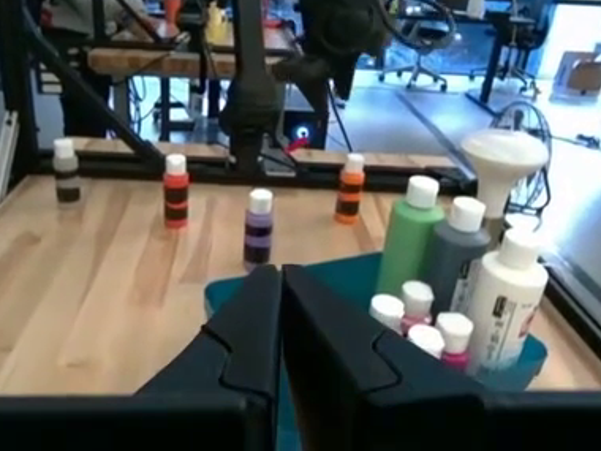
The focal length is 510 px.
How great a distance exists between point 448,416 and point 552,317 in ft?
2.10

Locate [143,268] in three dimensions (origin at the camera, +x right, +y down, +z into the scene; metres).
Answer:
(-0.190, 0.051, 0.604)

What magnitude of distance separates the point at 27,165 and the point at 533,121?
3.84 m

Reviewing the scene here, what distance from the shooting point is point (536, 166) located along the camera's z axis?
1.918ft

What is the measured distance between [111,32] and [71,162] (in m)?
1.25

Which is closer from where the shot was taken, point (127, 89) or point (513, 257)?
point (513, 257)

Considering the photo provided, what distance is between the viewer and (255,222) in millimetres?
598

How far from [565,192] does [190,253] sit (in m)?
2.83

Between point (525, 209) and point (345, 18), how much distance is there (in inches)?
94.43

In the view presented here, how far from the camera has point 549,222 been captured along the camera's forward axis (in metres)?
2.62

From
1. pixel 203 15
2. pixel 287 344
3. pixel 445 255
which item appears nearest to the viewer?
pixel 287 344

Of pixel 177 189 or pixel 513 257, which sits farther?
pixel 177 189

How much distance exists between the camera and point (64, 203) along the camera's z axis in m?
0.71

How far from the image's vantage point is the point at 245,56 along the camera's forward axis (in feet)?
2.50

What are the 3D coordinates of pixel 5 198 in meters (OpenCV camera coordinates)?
(-0.437, -0.039, 0.715)

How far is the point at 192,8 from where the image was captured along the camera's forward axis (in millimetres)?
1606

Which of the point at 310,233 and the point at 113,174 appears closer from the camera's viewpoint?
the point at 310,233

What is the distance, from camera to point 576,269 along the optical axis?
224.3 cm

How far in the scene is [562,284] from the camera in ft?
2.13

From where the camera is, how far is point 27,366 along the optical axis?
44.7cm

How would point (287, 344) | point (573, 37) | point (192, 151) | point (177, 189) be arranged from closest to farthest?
point (287, 344)
point (177, 189)
point (192, 151)
point (573, 37)

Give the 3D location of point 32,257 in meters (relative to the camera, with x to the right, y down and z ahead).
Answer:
(-0.327, 0.039, 0.595)

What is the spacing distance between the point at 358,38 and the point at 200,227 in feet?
1.06
